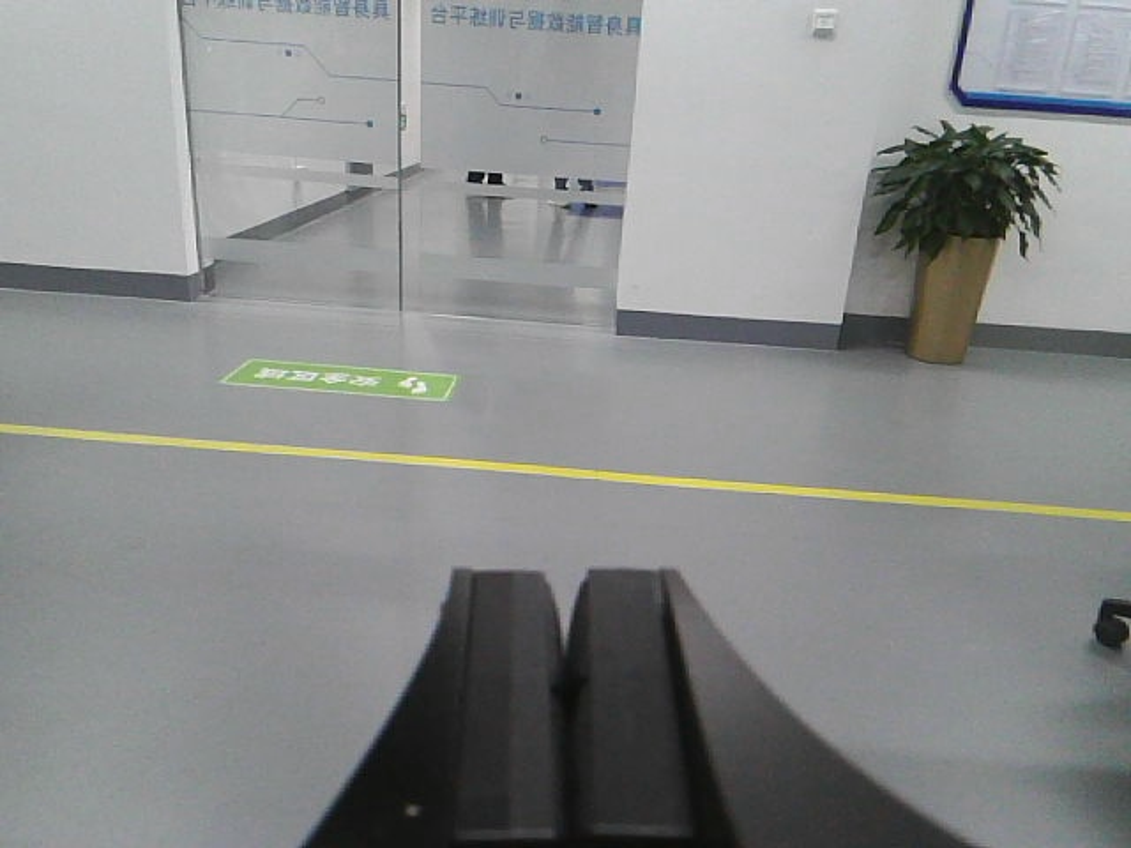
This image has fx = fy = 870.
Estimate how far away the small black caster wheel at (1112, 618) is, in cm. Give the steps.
Actual span ≈ 9.9 cm
Edge pixels: (1112, 599), (1112, 649)
Apparent span = 649 - 599 = 50 px
Distance = focal length * actual span / apparent span = 870 * 9.9 / 50 = 172.3 cm
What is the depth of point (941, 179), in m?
3.196
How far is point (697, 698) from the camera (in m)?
0.086
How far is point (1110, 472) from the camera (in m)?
2.486
